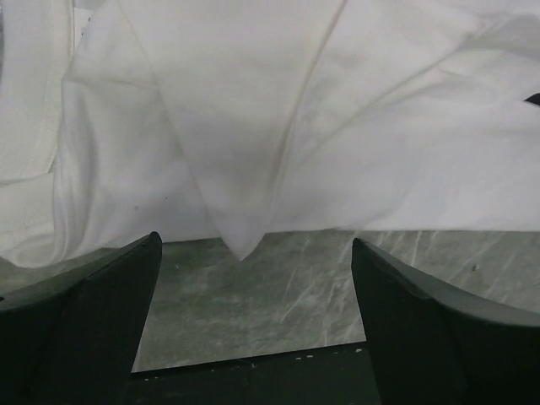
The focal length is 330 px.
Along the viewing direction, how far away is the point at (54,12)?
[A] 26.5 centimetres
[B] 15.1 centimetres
[B]
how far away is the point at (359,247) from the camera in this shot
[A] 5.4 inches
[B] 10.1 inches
[A]
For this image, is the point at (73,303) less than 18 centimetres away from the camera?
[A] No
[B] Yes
[B]
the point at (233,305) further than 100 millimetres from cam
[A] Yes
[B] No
[A]
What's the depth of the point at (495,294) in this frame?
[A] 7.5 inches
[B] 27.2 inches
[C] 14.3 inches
[C]
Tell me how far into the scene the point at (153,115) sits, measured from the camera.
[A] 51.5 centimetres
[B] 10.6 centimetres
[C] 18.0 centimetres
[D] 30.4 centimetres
[C]
